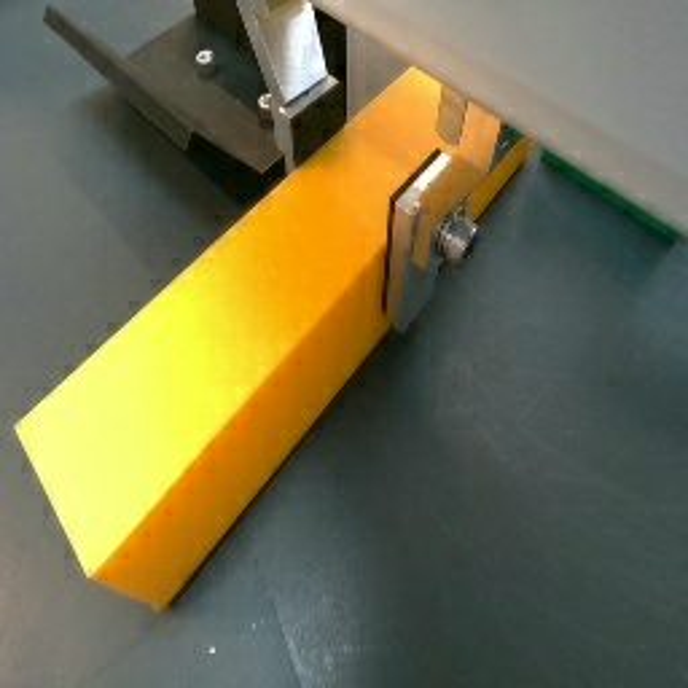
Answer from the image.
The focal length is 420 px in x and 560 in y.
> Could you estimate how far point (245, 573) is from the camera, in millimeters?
121
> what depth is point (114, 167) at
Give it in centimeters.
20.4
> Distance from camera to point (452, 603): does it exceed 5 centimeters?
Yes.
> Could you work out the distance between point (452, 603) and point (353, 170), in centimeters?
10.0
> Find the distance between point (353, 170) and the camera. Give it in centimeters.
13.2
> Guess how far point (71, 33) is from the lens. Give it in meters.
0.188
